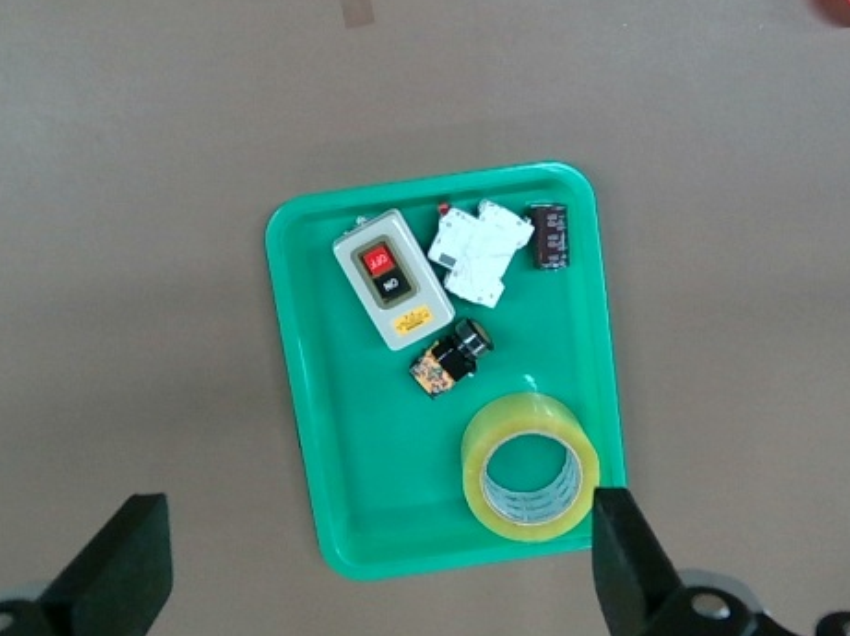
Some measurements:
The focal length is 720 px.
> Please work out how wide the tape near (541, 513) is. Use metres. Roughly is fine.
0.11 m
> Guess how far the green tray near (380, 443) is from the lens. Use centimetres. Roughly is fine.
62 cm
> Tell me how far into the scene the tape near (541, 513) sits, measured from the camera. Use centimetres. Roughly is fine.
59 cm
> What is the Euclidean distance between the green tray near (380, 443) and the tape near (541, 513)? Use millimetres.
147 mm
